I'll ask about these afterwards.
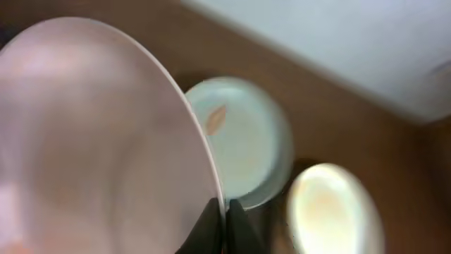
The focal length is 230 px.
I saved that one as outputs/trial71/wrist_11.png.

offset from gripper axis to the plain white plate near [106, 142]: Left by 70 mm / up by 6 mm
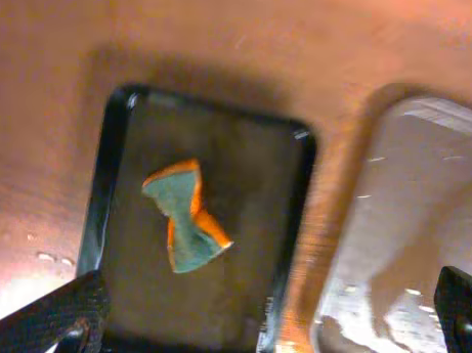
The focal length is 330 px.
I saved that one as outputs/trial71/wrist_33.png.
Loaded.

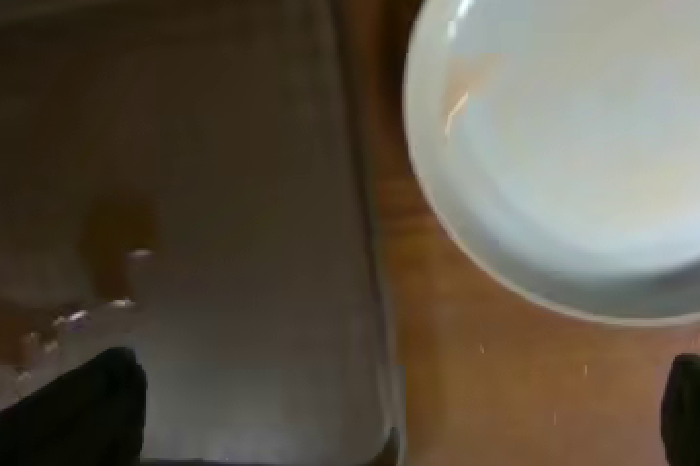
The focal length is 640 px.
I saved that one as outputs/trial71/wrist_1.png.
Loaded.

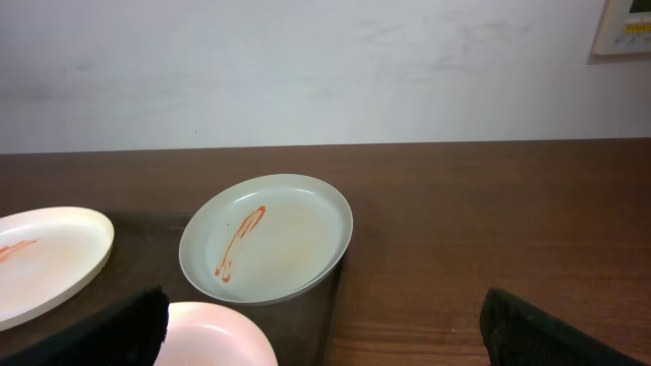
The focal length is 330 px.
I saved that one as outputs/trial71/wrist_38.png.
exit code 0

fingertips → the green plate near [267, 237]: 299 mm
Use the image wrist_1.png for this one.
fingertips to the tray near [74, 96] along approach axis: 271 mm
